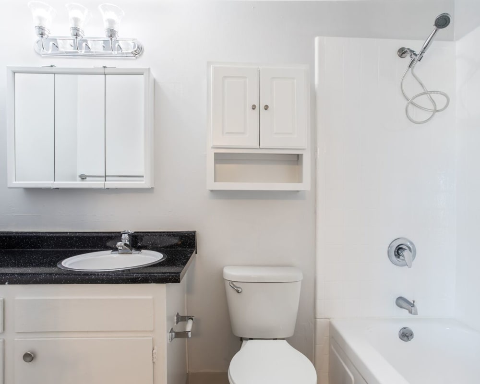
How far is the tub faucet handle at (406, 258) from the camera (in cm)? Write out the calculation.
Opposite edges: (398, 248), (411, 266)
True size ≈ 12.8 cm
Size in pixels = √((411 - 398)² + (266 - 248)²) = 22 px
Focal length ≈ 270 px
Depth = focal length · true size / size in pixels = 270 · 12.8 / 22 = 157.1 cm
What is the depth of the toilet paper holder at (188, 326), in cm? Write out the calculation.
Opposite edges: (177, 312), (171, 341)
True size ≈ 13.2 cm
Size in pixels = √((177 - 171)² + (341 - 312)²) = 30 px
Depth = focal length · true size / size in pixels = 270 · 13.2 / 30 = 118.8 cm
